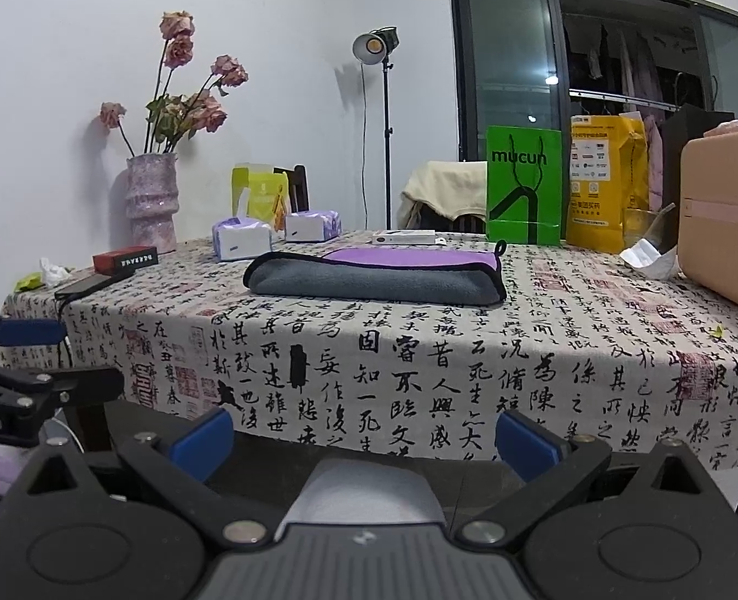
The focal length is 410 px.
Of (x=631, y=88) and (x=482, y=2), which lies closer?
(x=482, y=2)

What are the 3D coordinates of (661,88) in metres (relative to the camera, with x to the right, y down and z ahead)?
(2.583, -1.905, 2.538)

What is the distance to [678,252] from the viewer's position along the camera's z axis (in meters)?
0.530

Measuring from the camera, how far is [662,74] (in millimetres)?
2498

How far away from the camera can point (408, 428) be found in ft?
1.120

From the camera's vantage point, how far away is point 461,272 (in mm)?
422

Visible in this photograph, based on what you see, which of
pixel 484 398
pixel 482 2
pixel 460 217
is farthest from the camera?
pixel 482 2

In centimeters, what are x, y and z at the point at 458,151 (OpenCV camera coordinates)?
(52.1, -86.5, 222.7)

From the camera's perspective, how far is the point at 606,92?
2.682 meters

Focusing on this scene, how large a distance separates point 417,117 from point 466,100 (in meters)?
0.346

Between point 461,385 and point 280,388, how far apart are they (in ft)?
0.552

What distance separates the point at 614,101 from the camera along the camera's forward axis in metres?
2.535

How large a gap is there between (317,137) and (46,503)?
6.394 ft

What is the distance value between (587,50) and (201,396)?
12.616 ft

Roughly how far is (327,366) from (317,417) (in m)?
0.054

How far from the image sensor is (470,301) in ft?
1.325

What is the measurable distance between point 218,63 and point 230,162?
0.483m

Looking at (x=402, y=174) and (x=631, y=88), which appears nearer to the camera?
(x=402, y=174)

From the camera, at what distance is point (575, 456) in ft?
0.248

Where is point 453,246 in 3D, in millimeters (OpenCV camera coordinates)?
(174, -111, 825)

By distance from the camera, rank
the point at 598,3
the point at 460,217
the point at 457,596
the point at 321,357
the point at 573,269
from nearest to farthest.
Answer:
the point at 457,596
the point at 321,357
the point at 573,269
the point at 460,217
the point at 598,3

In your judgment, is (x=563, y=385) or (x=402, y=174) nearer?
(x=563, y=385)

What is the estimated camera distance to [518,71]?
206.7cm
